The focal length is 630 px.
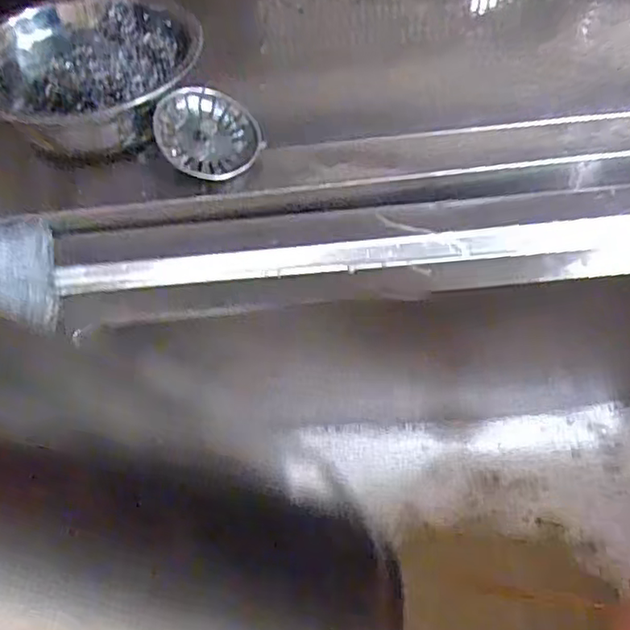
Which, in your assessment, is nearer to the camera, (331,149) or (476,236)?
(476,236)

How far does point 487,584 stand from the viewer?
493 mm

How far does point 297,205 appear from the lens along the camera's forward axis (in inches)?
17.54

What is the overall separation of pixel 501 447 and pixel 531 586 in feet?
0.363

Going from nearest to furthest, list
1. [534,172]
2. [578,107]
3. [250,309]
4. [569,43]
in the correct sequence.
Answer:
1. [250,309]
2. [534,172]
3. [569,43]
4. [578,107]

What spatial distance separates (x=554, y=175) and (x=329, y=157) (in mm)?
164

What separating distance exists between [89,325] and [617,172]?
1.249 feet

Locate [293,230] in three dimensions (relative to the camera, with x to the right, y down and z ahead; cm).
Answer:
(-1.5, -5.9, 43.7)

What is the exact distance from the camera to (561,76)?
117.2cm

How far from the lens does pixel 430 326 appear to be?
44.7 cm

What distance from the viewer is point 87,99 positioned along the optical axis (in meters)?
0.432

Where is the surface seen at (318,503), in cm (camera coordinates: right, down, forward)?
(0.3, 15.3, 51.5)

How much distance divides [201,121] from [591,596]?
0.458m

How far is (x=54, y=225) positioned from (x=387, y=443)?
31.2cm

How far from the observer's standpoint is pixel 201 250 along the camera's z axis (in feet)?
1.412

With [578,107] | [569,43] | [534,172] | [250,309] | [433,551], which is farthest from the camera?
[578,107]

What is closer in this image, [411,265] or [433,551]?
[411,265]

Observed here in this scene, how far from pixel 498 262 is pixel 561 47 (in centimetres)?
83.1

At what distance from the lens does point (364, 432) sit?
1.775ft

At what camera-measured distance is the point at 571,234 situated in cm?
43.5

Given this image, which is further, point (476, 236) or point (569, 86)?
point (569, 86)

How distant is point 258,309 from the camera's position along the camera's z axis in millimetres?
414

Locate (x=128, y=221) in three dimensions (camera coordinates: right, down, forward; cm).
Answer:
(-13.0, -6.6, 44.3)
